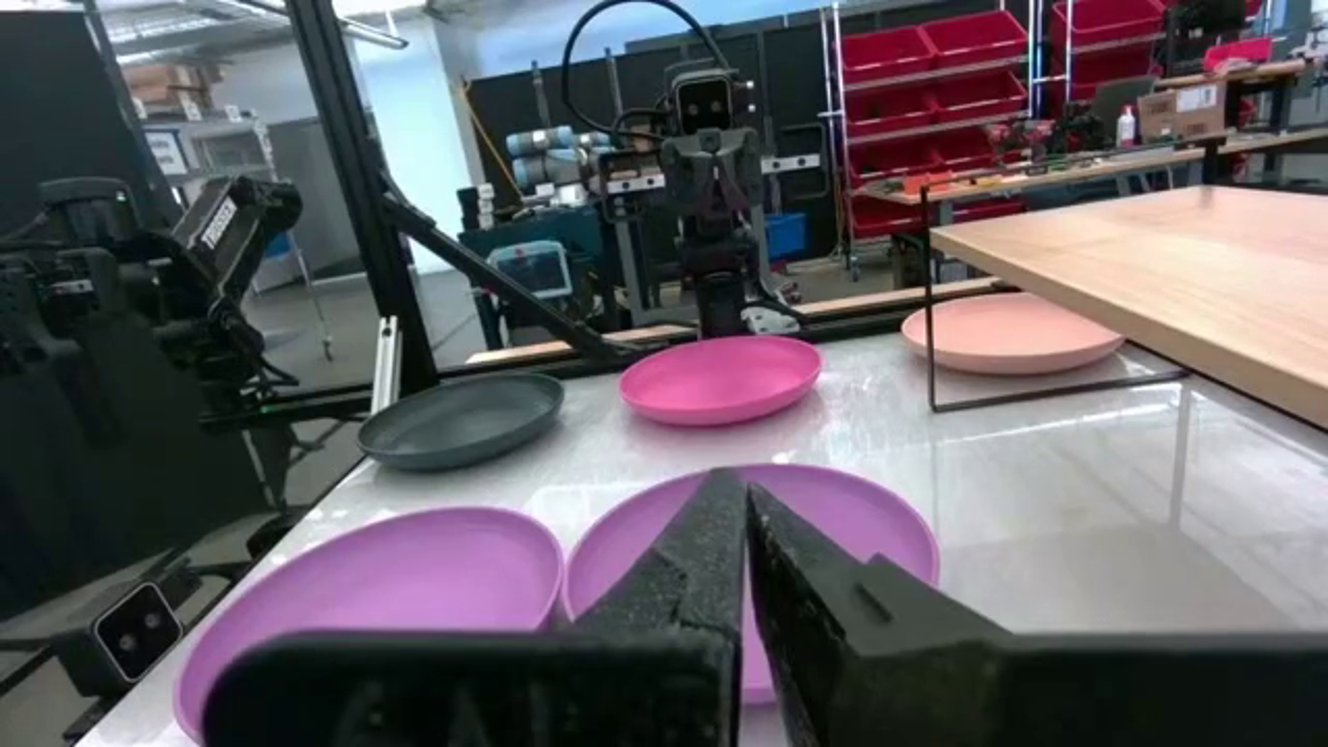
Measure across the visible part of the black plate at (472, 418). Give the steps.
Real size ≈ 18.7 cm
Edge pixels: (360, 445), (560, 400)
Apparent size = √((560 - 360)² + (445 - 400)²) = 205 px
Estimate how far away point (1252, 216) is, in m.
0.374
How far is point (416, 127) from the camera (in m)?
4.702
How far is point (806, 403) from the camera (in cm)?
59.6
